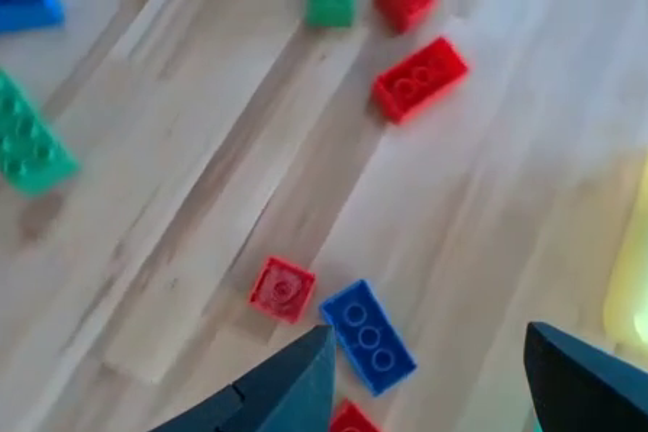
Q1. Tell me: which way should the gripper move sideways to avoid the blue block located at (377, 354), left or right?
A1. right

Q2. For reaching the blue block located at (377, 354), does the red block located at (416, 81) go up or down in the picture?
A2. down

